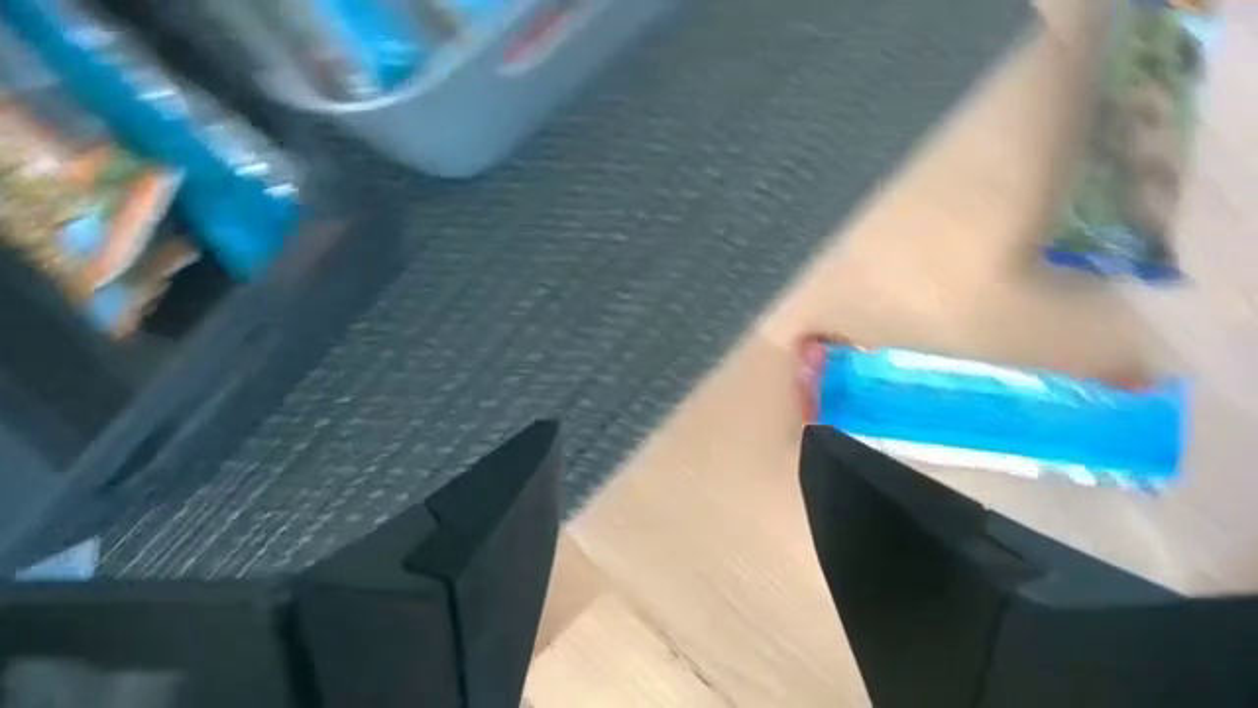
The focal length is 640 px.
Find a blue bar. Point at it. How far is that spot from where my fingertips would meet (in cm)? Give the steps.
Where the fingertips would meet: pixel (693, 462), depth ≈ 10.9 cm
Blue bar: pixel (1003, 417), depth ≈ 18.2 cm
Ahead = object depth − fingertip depth = 18.2 − 10.9 = 7.3 cm
Right of the fingertips ≈ 9.7 cm
Down from the fingertips ≈ 0.0 cm
Total distance = √(ahead² + right² + down²) = √(7.3² + 9.7² + 0.0²) = 12.1 cm
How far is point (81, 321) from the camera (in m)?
0.20
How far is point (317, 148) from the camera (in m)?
0.20
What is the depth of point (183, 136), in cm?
18.9
